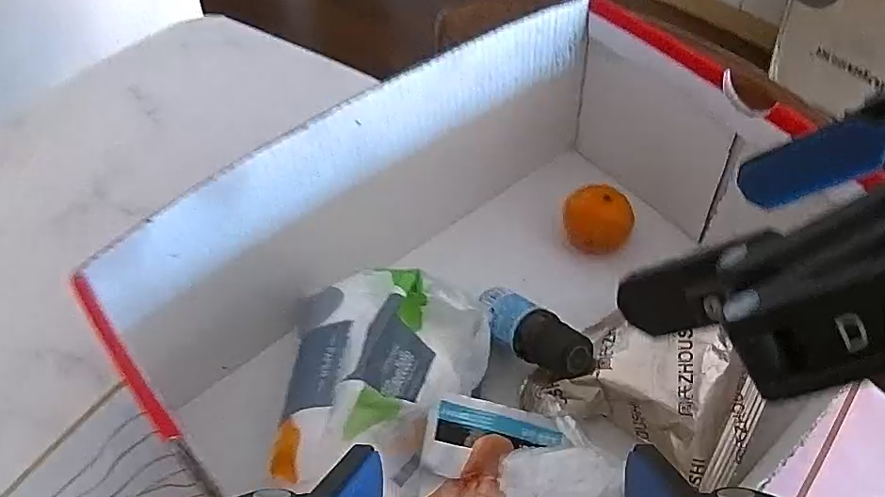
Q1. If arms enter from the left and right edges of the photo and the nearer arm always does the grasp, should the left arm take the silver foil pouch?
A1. no

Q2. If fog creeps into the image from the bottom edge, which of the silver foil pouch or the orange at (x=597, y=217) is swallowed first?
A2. the silver foil pouch

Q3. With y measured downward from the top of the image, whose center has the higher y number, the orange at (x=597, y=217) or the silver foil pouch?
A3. the silver foil pouch

